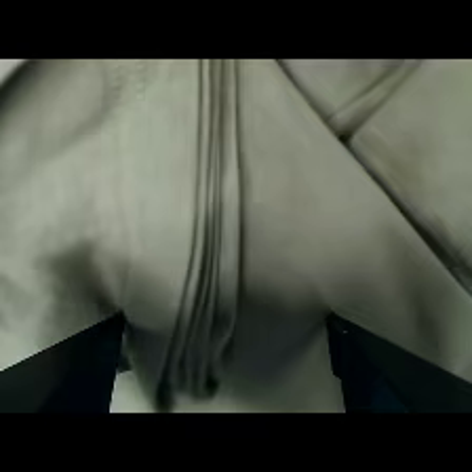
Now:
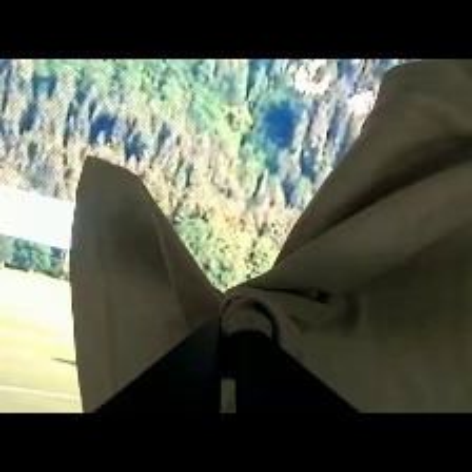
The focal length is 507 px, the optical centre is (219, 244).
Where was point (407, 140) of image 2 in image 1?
out of view
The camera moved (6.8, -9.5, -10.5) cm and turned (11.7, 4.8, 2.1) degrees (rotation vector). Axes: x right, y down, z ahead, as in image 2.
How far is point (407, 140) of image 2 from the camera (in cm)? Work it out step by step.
Same point in image 1: out of view, so can't triangulate
Depth by eye ≈ 19.4 cm
